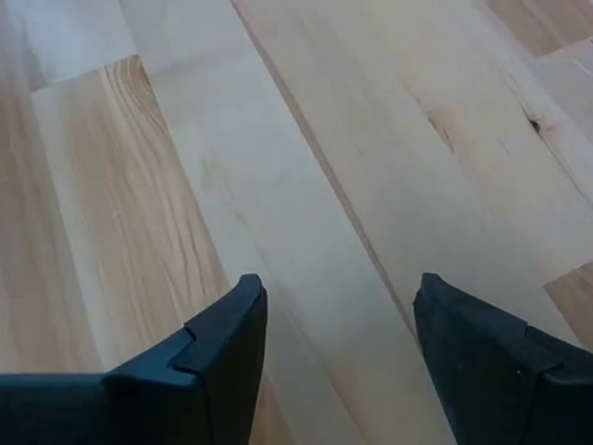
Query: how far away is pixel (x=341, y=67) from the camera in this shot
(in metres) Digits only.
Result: 0.156
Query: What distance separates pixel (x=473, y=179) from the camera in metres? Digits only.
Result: 0.136
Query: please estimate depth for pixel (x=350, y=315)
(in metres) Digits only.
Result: 0.120
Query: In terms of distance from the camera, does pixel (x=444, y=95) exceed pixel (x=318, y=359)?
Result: Yes
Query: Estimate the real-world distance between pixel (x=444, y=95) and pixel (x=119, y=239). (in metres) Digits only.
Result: 0.127
